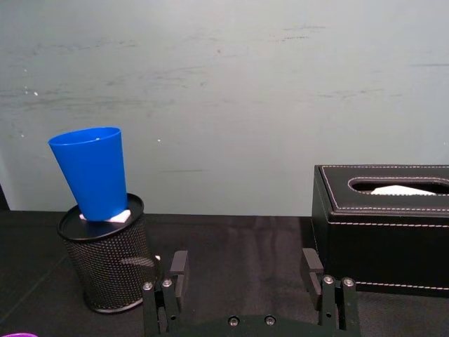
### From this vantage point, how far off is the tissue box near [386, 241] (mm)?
Roughly 266 mm.

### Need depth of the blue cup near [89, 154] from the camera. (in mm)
Roughly 233 mm.

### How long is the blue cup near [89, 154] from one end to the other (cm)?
Roughly 9.2 cm.

